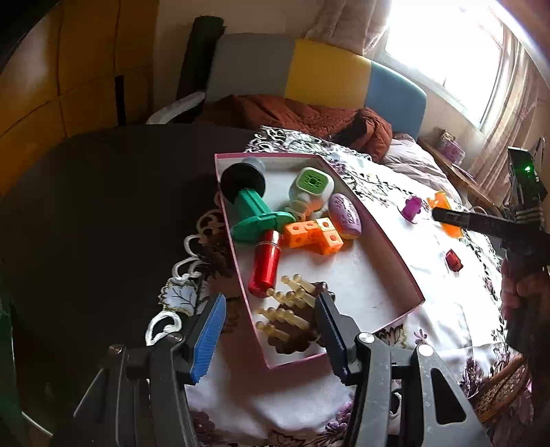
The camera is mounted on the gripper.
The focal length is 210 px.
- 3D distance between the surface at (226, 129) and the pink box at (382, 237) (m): 0.419
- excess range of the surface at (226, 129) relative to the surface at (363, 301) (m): 0.244
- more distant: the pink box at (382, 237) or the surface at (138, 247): pink box at (382, 237)
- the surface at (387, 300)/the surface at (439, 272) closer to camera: surface at (387, 300)
